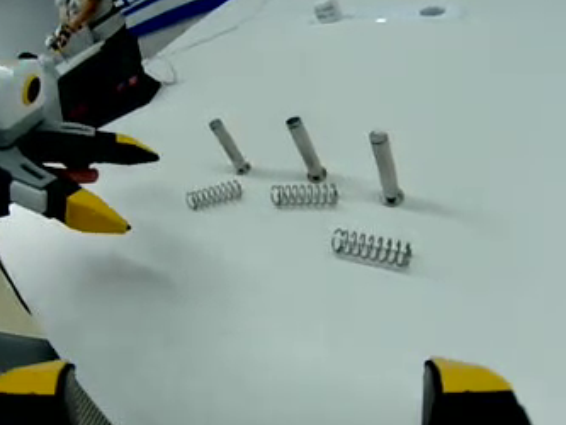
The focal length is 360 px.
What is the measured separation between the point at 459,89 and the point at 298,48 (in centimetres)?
27.2

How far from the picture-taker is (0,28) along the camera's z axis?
2909 millimetres

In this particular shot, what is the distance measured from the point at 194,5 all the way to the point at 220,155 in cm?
303.5

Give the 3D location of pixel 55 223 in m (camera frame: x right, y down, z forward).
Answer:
(-0.314, 0.018, 0.424)

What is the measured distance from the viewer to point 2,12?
286.1cm

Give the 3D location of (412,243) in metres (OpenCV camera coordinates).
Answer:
(0.082, 0.020, 0.217)

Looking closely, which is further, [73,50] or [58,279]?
[73,50]

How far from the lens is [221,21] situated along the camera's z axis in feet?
2.620

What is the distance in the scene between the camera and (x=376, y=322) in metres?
0.193

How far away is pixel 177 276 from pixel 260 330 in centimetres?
9.3

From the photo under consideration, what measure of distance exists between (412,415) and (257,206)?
19.9 cm

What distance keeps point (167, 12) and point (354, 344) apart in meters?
3.551

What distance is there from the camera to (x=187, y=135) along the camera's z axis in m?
0.427

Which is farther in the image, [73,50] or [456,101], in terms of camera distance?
[73,50]

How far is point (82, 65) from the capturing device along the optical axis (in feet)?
1.927

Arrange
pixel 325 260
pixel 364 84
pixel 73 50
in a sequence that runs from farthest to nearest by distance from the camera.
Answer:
pixel 73 50, pixel 364 84, pixel 325 260

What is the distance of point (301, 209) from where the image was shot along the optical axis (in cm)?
27.2

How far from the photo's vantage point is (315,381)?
7.14 inches

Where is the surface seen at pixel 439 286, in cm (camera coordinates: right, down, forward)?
(9.1, 4.3, 19.1)

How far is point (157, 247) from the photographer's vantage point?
12.04 inches

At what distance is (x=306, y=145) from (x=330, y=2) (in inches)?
13.94

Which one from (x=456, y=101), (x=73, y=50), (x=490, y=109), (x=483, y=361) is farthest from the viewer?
(x=73, y=50)
